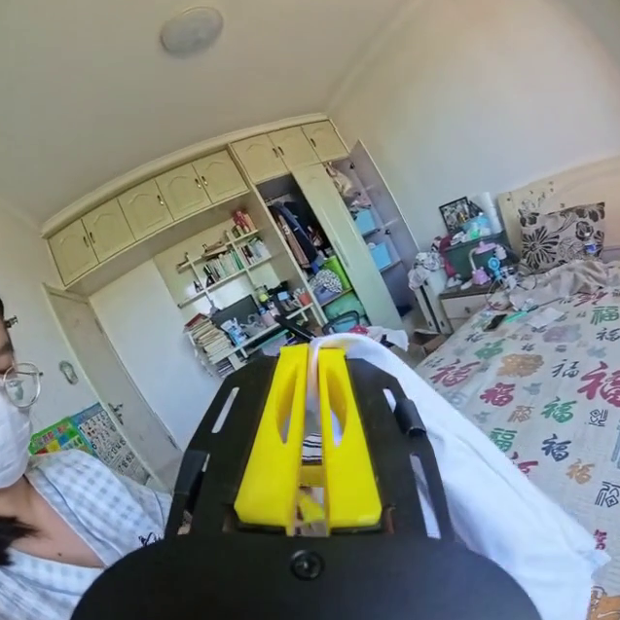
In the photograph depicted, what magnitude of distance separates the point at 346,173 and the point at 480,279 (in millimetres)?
1895

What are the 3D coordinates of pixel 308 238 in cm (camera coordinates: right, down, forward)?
(-1.8, -70.3, 268.5)

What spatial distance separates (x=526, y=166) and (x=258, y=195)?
221.0 centimetres

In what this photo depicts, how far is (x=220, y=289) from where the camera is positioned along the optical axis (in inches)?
105.50

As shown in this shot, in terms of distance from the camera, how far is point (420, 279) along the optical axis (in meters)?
2.216

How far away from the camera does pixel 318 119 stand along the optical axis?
266.7 centimetres

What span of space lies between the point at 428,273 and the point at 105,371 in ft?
9.191

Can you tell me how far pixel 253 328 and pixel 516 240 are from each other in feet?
7.533

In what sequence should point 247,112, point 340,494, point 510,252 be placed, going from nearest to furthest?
point 340,494
point 510,252
point 247,112

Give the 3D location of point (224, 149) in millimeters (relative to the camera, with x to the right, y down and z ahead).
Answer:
(-802, -1559, 2354)

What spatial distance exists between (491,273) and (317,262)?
1.569m

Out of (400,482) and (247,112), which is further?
(247,112)

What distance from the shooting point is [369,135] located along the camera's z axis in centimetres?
252.9

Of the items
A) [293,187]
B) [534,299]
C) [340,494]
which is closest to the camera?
[340,494]

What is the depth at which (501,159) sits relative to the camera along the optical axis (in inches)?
63.58

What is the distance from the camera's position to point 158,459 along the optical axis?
71.94 inches

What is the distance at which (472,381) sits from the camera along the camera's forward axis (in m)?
0.903

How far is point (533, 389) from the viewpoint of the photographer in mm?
667

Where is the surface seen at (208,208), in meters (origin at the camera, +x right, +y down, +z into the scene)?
(-0.893, -0.924, 2.302)

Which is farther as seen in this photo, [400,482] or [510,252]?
[510,252]

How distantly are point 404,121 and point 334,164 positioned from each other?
940 mm

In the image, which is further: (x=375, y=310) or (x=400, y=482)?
(x=375, y=310)

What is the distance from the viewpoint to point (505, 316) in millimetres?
1241
